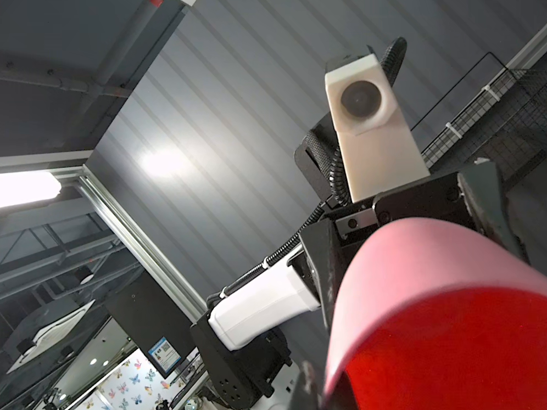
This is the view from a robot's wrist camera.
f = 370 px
distance from camera to pixel (378, 21): 67.1 cm.
farthest of pixel (536, 133) and pixel (23, 202): Pixel (23, 202).
pixel (249, 7) distance from lens: 74.9 cm.
pixel (395, 170) depth estimate: 21.4 cm.
dist pixel (500, 219) to pixel (249, 7): 72.8 cm.
pixel (397, 32) camera range: 66.3 cm.
pixel (500, 219) distance from viewpoint: 14.9 cm.
Distance (pixel (397, 32), pixel (536, 133)): 30.7 cm.
